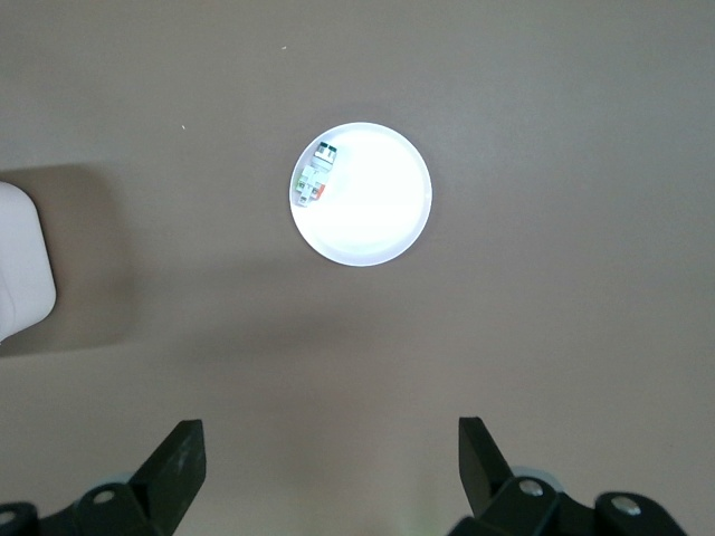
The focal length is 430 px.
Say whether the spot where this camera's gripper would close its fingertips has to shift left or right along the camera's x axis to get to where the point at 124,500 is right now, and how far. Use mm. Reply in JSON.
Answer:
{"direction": "left", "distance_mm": 46}

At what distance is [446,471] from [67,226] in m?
0.649

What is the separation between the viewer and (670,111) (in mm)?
550

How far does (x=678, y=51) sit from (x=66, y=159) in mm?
807

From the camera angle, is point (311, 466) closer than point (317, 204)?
No

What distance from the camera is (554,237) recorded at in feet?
1.908

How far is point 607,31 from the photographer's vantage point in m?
0.536

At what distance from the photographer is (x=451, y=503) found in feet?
2.149

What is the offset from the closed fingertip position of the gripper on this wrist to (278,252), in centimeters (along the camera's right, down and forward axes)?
(-10.1, -8.3, 43.1)

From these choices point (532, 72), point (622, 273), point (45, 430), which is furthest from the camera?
point (45, 430)

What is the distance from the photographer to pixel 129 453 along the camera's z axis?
0.652 meters

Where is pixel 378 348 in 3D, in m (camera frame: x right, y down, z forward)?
(0.026, 0.112, 0.615)

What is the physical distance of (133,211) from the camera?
589 mm

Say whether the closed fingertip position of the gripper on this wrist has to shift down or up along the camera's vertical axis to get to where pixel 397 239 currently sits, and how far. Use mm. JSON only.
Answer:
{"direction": "up", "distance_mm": 101}

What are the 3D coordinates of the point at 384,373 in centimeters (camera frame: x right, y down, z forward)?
(3.5, 14.9, 62.1)

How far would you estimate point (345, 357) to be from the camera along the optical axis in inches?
24.33

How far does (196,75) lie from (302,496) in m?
0.621

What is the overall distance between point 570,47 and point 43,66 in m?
0.679

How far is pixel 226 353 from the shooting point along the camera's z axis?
2.038 feet

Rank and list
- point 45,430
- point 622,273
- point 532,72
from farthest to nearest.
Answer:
point 45,430, point 622,273, point 532,72

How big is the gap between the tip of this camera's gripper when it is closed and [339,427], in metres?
0.504

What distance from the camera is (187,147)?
57.2 centimetres

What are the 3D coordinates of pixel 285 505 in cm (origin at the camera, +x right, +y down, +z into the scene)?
(-11.5, 36.3, 66.2)

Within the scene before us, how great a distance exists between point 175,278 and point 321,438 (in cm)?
31.3

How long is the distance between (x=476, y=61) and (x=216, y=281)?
45.2 centimetres

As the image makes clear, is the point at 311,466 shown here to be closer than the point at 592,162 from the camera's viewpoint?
No

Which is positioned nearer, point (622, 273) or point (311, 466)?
point (622, 273)
